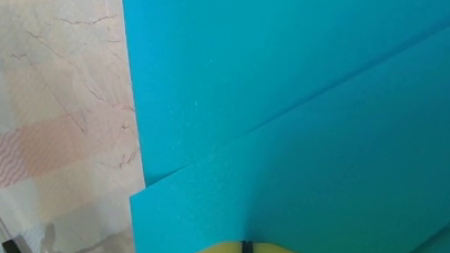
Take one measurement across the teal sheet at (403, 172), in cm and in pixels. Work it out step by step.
Actual span ~ 2.3 cm
Opposite edges: (351, 78), (436, 232)
Span in the image = sqrt((436 - 351)**2 + (232 - 78)**2) = 176 px
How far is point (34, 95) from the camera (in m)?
0.20
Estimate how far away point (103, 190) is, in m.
0.16
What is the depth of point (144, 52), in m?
0.10
